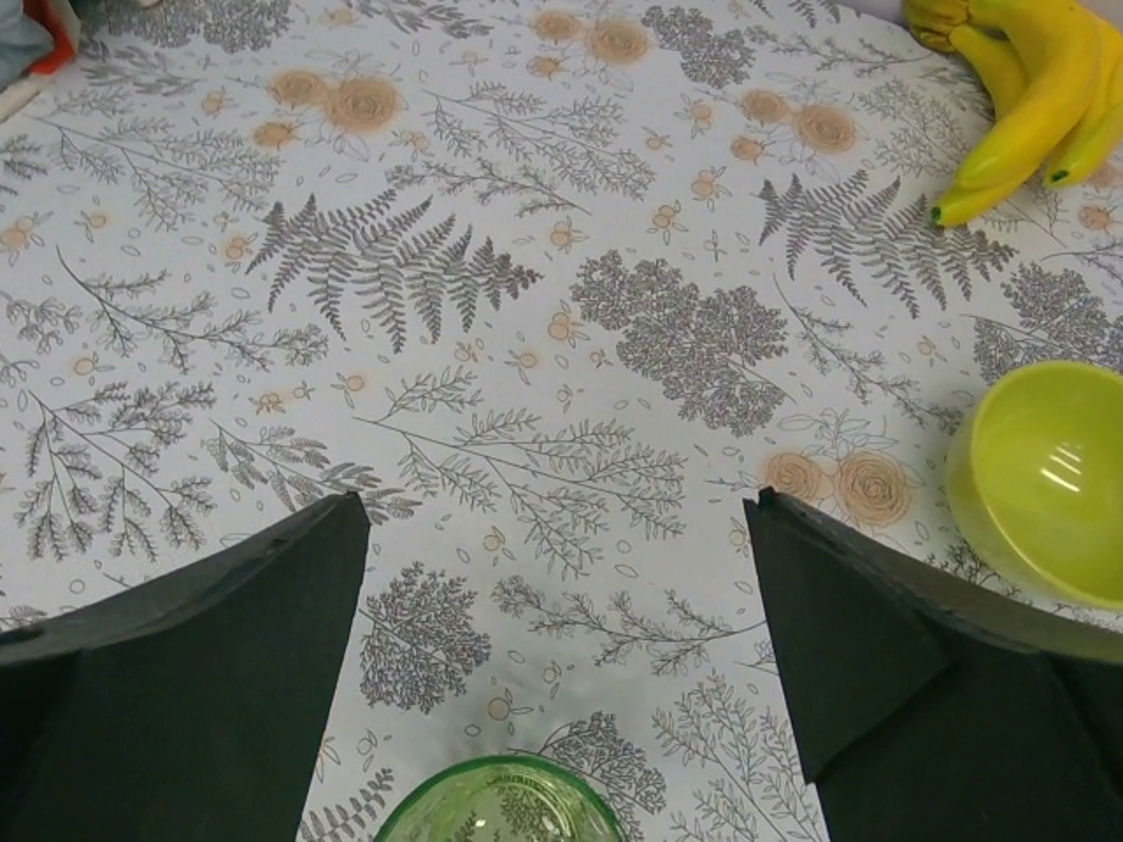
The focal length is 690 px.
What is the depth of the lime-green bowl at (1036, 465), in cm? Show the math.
True span ~ 10.0 cm
Edges: (1035, 363), (1035, 590)
Span in pixels = 590 - 363 = 227 px
Depth = focal length * true span / span in pixels = 690 * 10.0 / 227 = 30.4 cm
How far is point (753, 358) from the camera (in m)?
0.363
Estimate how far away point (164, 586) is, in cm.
9.4
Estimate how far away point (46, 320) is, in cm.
34.4
